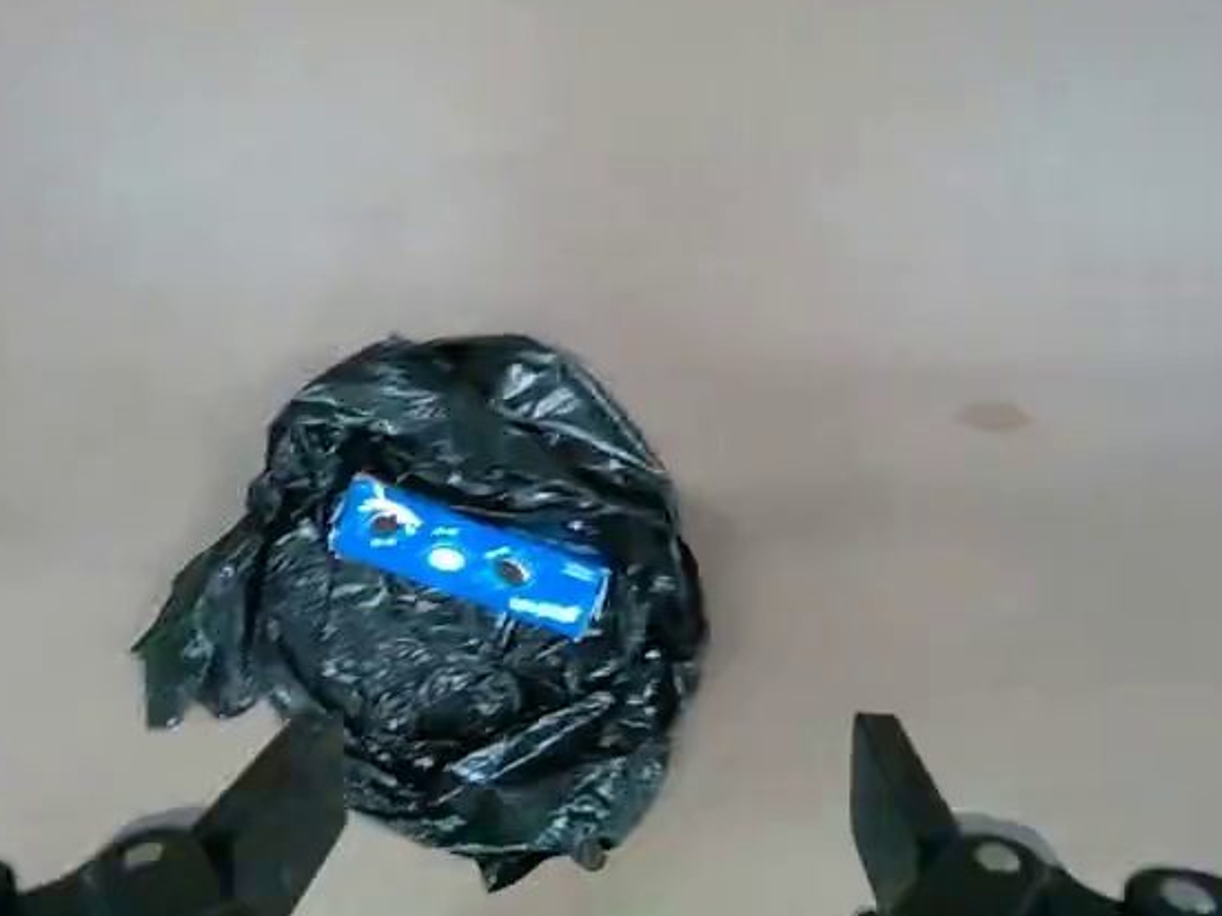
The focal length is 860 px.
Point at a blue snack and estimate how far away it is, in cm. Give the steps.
Pixel: (469, 557)
Endpoints: (335, 512), (602, 601)
Size in the image = sqrt((602 - 335)^2 + (601 - 512)^2) = 281 px
True size ≈ 18.2 cm
Distance from the camera = focal length * true size / size in the image = 860 * 18.2 / 281 = 55.7 cm
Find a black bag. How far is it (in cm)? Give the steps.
Pixel: (493, 690)
Endpoints: (353, 810), (571, 358)
Size in the image = sqrt((571 - 353)^2 + (810 - 358)^2) = 502 px
True size ≈ 36.2 cm
Distance from the camera = focal length * true size / size in the image = 860 * 36.2 / 502 = 62.0 cm
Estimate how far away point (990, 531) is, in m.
0.66
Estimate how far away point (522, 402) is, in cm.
56.4
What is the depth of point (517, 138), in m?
0.57
